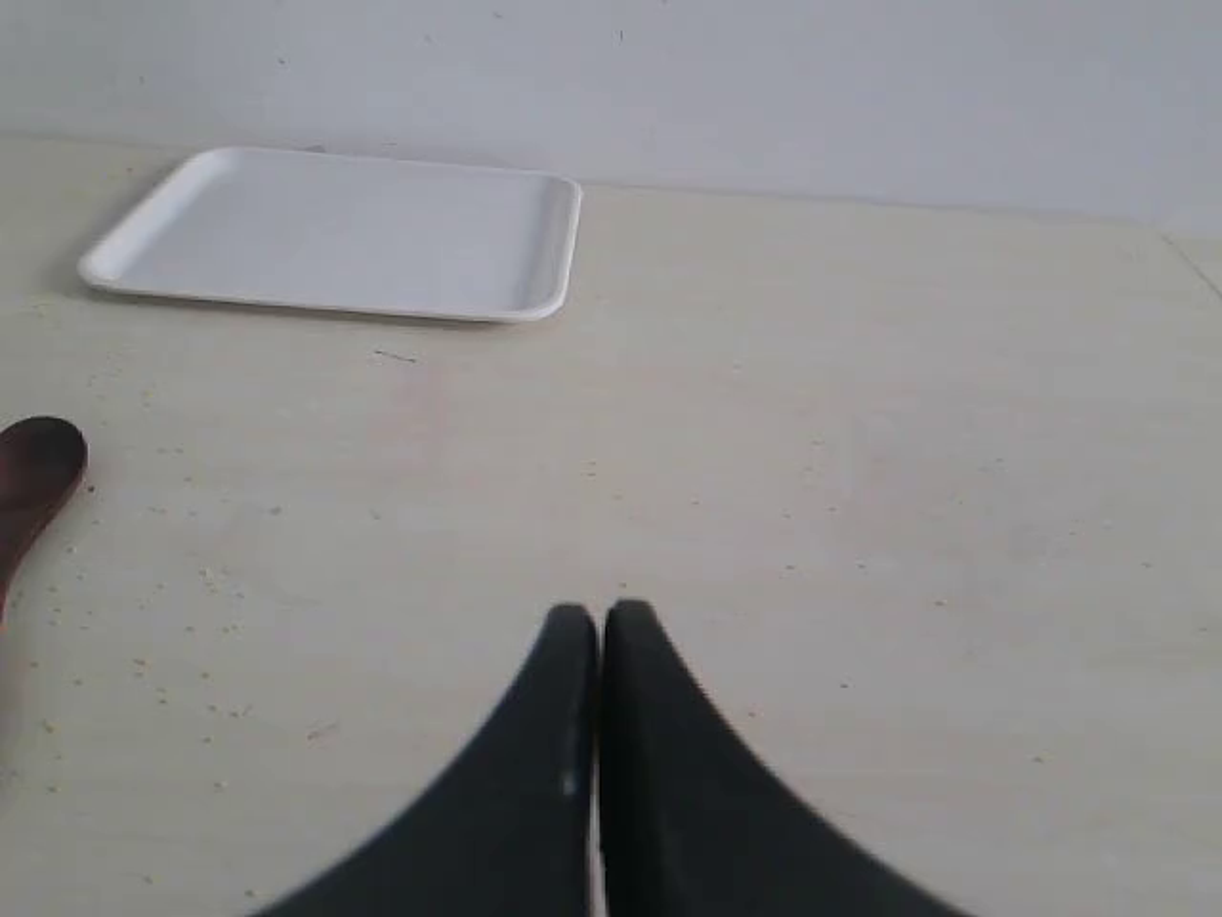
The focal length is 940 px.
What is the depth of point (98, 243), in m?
0.524
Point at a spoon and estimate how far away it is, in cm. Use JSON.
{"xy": [35, 480], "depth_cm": 37.7}
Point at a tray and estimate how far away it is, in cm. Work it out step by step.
Position in the image: (346, 234)
Opposite edges: (125, 215), (572, 253)
Size in the image = sqrt((572 - 125)^2 + (253 - 215)^2) = 449 px
Physical size ≈ 26.2 cm
Distance = focal length * physical size / size in the image = 940 * 26.2 / 449 = 54.9 cm
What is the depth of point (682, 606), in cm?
35.2
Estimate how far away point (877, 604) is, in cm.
36.0
